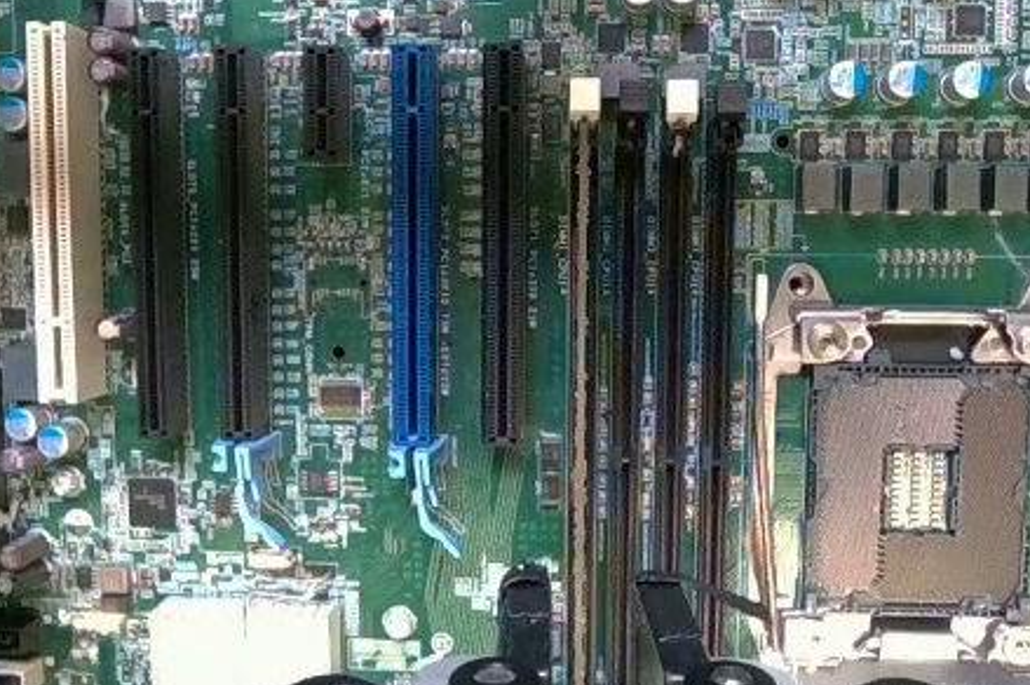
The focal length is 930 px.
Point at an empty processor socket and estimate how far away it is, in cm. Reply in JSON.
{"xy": [925, 470], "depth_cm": 21.1}
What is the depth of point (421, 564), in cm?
22.2
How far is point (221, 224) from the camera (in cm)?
21.5
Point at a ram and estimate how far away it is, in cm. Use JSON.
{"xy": [580, 446], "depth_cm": 21.4}
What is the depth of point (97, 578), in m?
0.228
